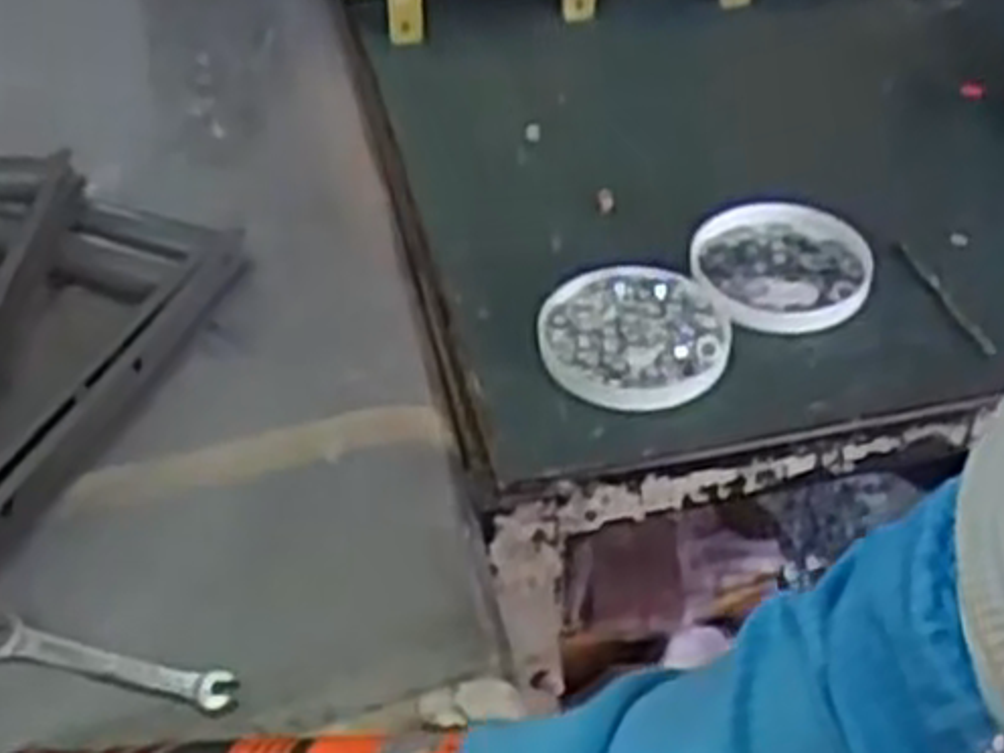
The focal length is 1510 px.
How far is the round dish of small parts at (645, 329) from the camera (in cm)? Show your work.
Endpoints: (537, 338), (732, 338)
Physical span ≈ 10.6 cm
Span in pixels = 732 - 537 = 195 px
Depth = focal length * physical span / span in pixels = 1510 * 10.6 / 195 = 82.1 cm
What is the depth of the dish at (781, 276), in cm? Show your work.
Endpoints: (689, 268), (874, 268)
Physical span ≈ 10.8 cm
Span in pixels = 874 - 689 = 185 px
Depth = focal length * physical span / span in pixels = 1510 * 10.8 / 185 = 88.2 cm
